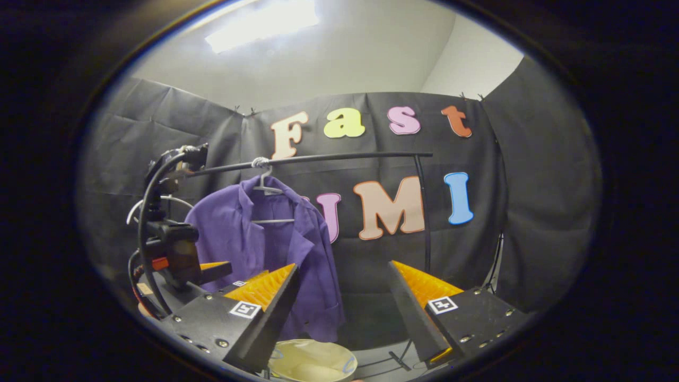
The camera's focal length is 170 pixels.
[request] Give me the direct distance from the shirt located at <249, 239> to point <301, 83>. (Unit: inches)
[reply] 87.2 inches
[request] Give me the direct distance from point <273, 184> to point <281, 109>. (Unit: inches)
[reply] 36.7 inches
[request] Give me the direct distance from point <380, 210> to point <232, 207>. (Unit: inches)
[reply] 24.7 inches
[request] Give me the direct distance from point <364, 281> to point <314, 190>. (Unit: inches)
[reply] 23.1 inches
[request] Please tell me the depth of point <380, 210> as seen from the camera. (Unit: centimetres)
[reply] 78.2 centimetres
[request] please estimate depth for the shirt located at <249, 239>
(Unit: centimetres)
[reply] 33.1 centimetres
